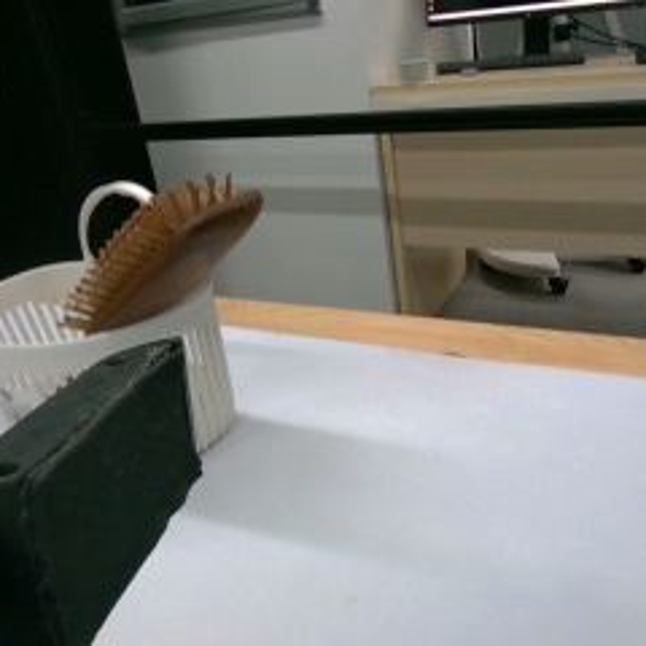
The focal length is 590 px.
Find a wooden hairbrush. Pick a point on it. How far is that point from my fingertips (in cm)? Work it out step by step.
Where the fingertips would meet: at (456, 357), depth: about 11.2 cm
Wooden hairbrush: at (160, 257), depth: about 27.5 cm
Forward = object depth - fingertip depth = 27.5 - 11.2 = 16.3 cm
Right of the fingertips: about -12.7 cm
Down from the fingertips: about -3.8 cm
Distance = sqrt(forward^2 + right^2 + down^2) = sqrt(16.3^2 + (-12.7)^2 + (-3.8)^2) = 21.0 cm
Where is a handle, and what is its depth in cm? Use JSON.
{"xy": [127, 189], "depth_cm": 36.7}
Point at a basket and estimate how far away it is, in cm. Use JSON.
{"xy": [25, 356], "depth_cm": 29.5}
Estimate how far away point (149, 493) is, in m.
0.080
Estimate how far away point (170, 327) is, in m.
0.322
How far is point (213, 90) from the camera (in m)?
1.570
